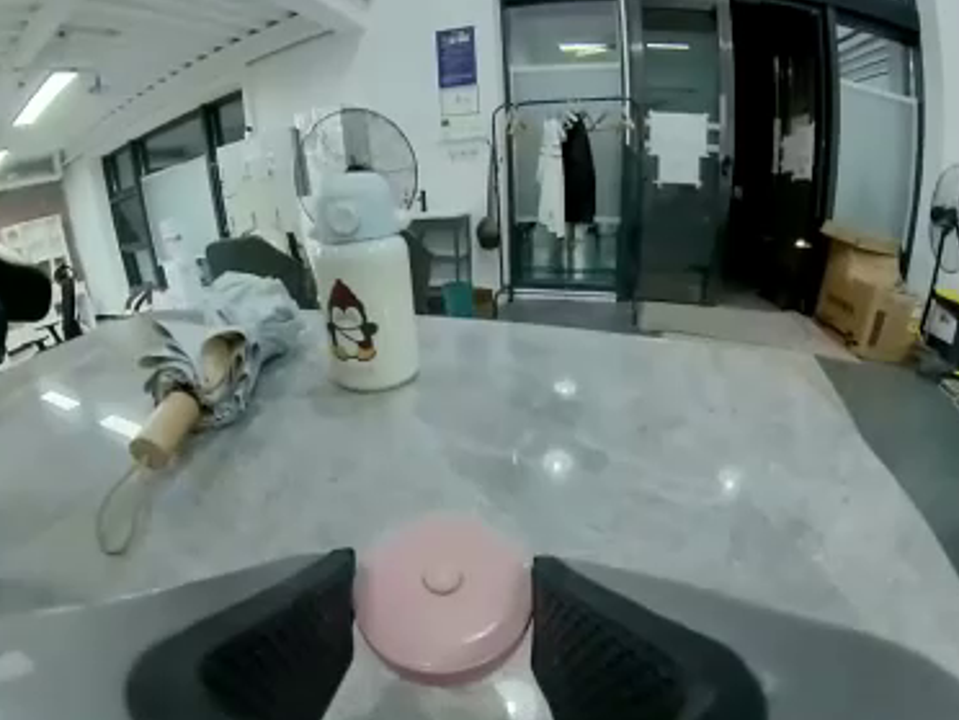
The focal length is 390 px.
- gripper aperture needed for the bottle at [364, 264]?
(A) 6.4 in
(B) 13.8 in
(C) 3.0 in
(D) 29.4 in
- C
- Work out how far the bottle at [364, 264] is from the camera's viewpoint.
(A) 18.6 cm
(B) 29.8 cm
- B
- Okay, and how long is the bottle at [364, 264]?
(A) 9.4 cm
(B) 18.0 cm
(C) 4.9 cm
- B
